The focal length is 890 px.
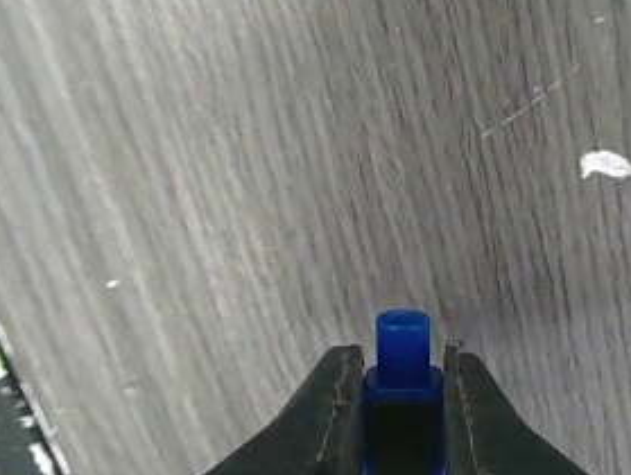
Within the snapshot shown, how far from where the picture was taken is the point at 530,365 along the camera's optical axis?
16.5cm

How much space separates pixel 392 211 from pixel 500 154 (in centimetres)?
2.1

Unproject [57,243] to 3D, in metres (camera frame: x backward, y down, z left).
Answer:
(-0.163, 0.001, 0.045)

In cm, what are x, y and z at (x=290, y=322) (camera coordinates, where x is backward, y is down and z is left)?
(-16.6, 1.6, 0.4)

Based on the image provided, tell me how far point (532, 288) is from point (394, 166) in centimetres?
3.4

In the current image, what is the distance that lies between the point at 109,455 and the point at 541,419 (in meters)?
0.086

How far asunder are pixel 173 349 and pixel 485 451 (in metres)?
0.088

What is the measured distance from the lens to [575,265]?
156 mm

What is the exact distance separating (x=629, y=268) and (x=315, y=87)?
0.064m

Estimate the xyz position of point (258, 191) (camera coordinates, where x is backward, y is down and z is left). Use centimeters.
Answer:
(-15.6, -0.8, 0.9)

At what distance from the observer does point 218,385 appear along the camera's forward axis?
173 millimetres

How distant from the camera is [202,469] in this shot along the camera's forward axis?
0.181 m

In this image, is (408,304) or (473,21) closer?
(473,21)

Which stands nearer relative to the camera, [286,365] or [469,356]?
[469,356]

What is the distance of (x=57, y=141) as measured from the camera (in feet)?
0.510

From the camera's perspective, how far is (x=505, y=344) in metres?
0.164

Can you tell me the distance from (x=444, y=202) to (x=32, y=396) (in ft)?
0.290

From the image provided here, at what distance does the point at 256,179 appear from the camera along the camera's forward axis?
15.5cm

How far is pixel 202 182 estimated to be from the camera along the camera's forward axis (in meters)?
0.156

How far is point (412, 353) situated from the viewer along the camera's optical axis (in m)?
0.136
